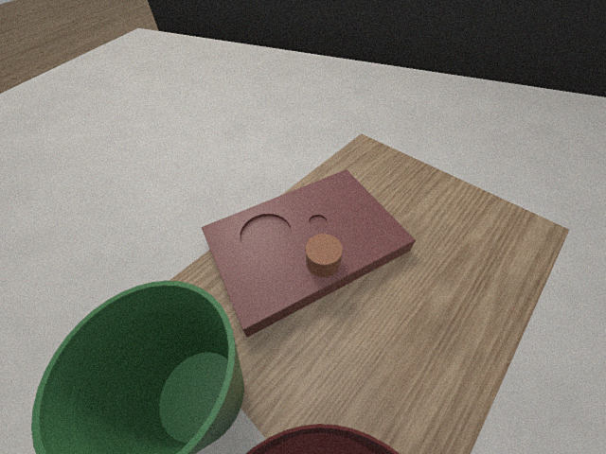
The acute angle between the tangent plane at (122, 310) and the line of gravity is 8°.
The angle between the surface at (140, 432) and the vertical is 8°.
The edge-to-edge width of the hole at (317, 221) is 1.8 cm.
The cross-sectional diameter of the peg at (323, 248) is 3.1 cm.
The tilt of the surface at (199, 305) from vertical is 8°.
